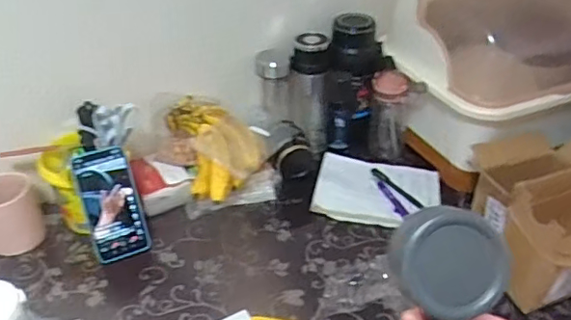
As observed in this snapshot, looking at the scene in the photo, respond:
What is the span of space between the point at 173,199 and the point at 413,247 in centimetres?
66.1

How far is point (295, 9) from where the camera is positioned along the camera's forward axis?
0.942m

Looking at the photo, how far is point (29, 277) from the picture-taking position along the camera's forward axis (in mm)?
815

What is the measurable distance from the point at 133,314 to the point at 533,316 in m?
0.552

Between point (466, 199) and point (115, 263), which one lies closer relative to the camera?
point (115, 263)

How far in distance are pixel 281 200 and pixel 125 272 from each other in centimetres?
27.6

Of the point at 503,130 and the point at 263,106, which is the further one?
the point at 263,106

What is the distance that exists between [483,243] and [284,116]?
0.738m

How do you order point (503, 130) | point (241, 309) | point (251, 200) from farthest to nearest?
point (251, 200) > point (503, 130) > point (241, 309)

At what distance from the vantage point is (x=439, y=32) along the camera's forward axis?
0.903 m

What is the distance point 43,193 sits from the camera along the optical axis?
875mm

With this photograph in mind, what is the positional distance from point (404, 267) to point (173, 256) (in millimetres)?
614

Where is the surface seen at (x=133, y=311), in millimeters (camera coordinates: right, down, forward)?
(-211, 211, 761)

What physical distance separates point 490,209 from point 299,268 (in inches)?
11.74

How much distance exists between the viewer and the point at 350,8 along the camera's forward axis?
975 mm

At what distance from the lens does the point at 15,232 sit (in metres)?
0.842

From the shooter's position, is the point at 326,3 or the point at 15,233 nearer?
the point at 15,233

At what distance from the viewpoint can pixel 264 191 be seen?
3.065 ft

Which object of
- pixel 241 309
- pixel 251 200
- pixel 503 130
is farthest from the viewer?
pixel 251 200

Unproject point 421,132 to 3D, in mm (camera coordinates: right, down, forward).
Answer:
(243, -49, 976)

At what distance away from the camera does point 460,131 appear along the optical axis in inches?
34.49

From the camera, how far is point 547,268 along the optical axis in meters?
0.692

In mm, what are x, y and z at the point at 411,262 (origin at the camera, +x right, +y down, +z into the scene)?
(66, 54, 286)
